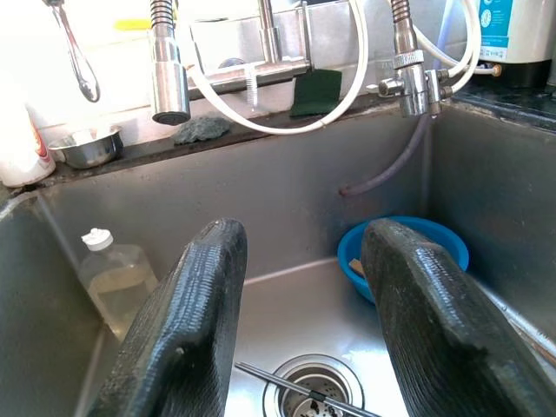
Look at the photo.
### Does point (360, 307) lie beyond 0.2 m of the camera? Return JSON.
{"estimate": true}

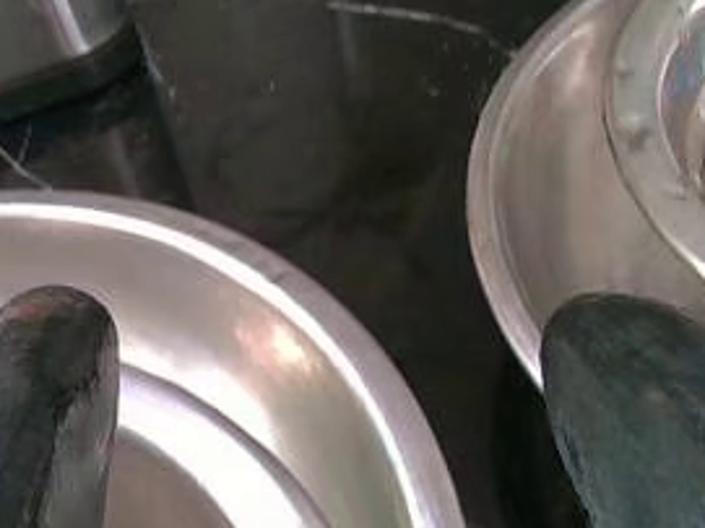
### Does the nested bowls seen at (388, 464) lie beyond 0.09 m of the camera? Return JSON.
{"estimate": true}

